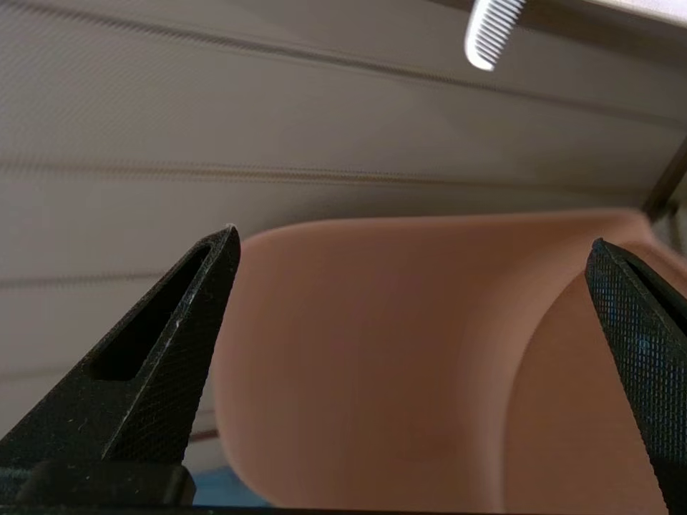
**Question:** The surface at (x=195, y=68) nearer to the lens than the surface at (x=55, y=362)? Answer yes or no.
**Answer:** yes

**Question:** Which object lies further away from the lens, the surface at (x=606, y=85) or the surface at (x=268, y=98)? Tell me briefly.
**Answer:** The surface at (x=606, y=85) lies farther out.

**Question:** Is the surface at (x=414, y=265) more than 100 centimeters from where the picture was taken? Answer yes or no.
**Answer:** no

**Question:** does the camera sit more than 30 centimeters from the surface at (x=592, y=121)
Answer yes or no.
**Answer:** yes

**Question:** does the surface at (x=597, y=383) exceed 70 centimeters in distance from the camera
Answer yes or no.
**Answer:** no

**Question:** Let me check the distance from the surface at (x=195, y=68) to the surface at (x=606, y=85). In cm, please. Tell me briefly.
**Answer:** That's roughly 51.6 centimeters.

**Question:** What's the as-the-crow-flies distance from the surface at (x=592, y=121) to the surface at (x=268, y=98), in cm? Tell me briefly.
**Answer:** About 46.6 centimeters, straight-line.

